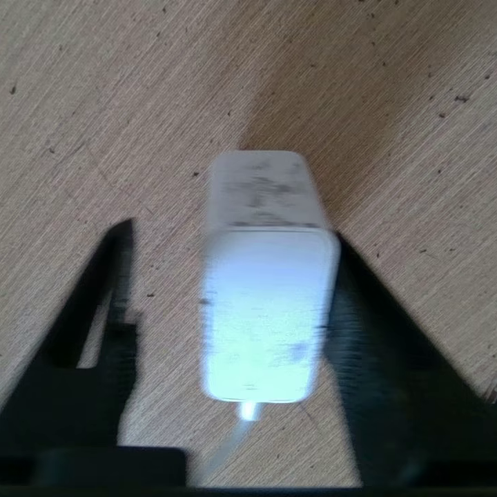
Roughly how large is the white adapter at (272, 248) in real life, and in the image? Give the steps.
Physical size ≈ 7.2 cm
Endpoints: (266, 402), (276, 151)
Apparent size = sqrt((276 - 266)^2 + (402 - 151)^2) = 251 px
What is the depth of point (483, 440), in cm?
7.3
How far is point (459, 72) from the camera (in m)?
0.13
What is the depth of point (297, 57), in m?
0.14
